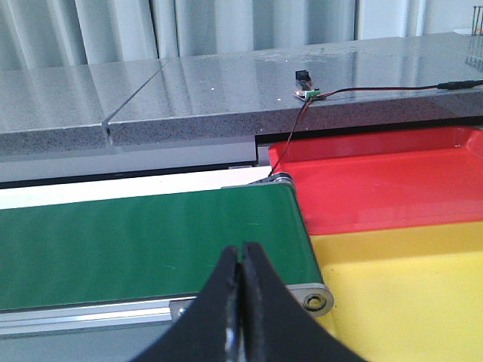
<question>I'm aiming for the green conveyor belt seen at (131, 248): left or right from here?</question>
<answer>Confirmed: left.</answer>
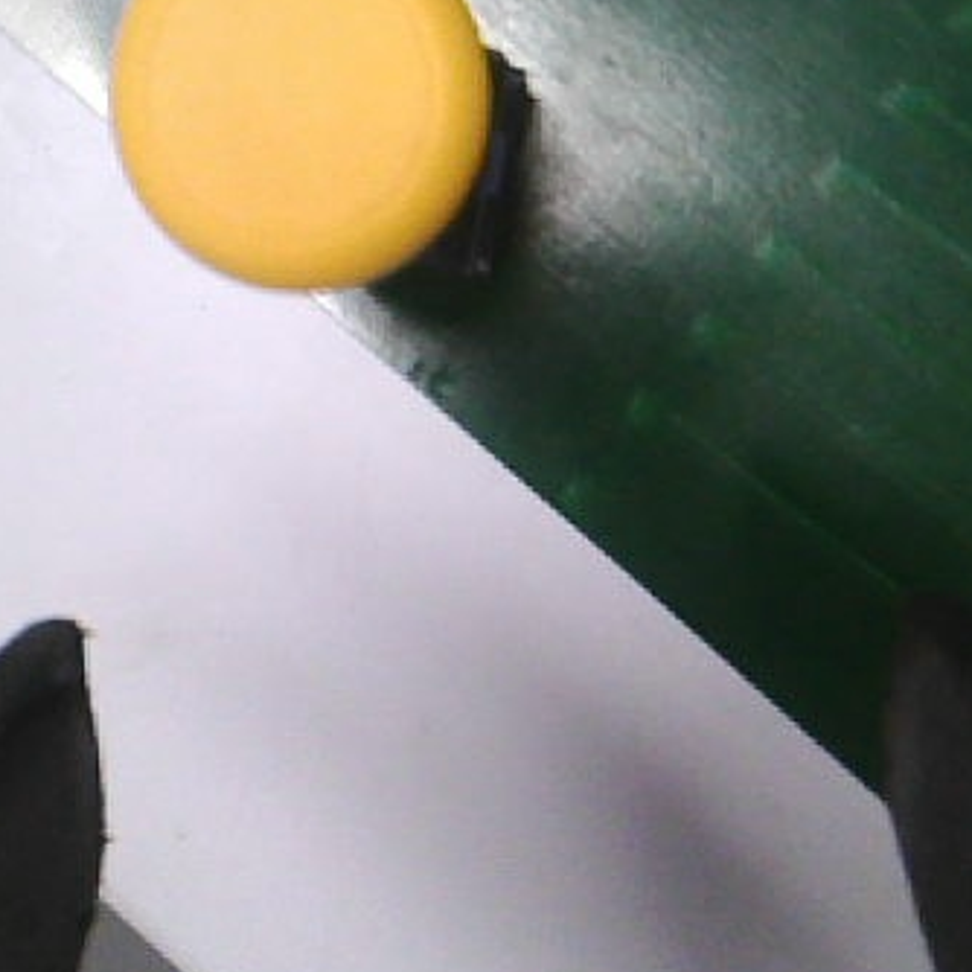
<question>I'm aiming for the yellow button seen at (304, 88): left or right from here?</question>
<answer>Confirmed: left.</answer>
